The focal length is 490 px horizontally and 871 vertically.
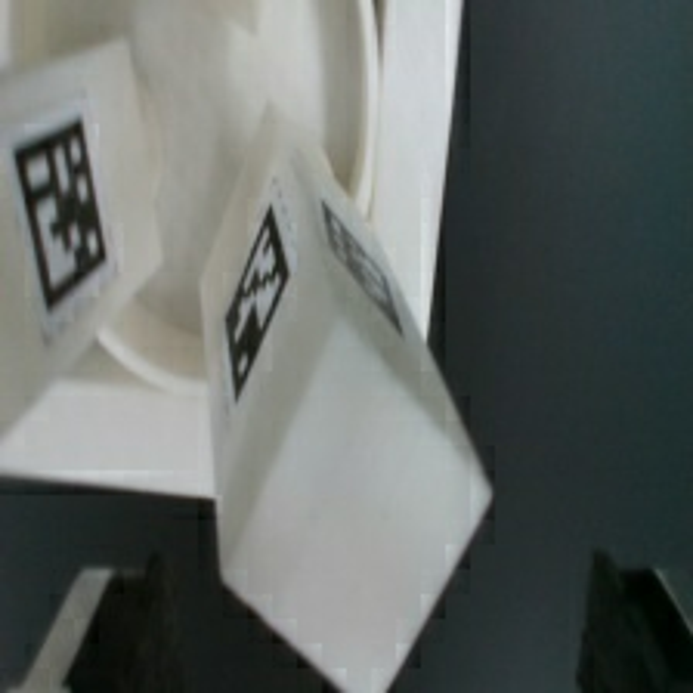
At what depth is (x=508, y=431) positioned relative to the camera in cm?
19.6

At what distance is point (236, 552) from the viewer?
8.6cm

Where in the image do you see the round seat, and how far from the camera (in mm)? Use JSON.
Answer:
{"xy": [199, 162], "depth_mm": 156}

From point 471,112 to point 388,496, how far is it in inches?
4.17

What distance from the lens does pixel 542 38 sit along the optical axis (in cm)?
16.4

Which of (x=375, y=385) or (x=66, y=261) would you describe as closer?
(x=375, y=385)

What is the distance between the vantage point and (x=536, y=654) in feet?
0.728

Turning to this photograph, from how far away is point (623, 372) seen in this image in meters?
0.194

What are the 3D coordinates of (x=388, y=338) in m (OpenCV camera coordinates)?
(0.007, 0.000, 0.091)

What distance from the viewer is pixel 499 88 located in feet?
0.547

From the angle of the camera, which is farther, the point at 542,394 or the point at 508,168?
the point at 542,394

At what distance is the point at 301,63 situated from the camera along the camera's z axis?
0.500ft

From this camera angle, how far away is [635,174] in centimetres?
17.7

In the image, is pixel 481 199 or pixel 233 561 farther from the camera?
pixel 481 199

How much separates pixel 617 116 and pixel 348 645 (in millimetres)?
145

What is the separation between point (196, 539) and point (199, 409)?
0.055m

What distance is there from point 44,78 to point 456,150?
0.121 meters

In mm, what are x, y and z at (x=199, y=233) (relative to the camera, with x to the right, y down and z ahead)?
(-50, -20, 161)
